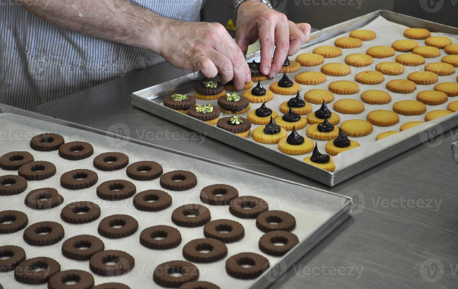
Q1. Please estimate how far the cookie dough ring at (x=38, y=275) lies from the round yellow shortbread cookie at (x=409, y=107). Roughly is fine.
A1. About 63 cm.

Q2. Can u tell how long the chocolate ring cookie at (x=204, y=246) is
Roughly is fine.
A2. About 5 cm.

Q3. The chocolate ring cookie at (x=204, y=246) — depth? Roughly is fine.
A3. About 85 cm.

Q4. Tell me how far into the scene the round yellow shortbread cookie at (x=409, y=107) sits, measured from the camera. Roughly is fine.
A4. About 116 cm.

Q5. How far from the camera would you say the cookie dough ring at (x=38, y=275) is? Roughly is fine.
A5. About 79 cm.

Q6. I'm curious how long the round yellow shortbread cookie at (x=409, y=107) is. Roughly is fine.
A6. About 5 cm.

